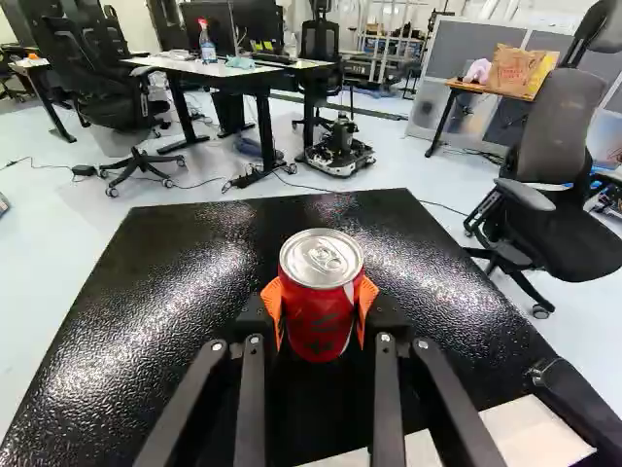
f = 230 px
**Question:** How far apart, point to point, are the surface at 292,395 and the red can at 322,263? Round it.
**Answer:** 11cm

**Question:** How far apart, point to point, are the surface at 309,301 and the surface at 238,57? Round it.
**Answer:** 209cm

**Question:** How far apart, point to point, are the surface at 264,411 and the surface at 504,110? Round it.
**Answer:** 351cm

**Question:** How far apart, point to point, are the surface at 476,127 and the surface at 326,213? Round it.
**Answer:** 326cm

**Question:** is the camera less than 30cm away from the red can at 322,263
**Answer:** yes

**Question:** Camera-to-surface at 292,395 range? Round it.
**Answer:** 19cm

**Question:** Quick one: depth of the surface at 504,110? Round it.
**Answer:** 249cm

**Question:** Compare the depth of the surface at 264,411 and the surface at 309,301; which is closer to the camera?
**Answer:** the surface at 264,411

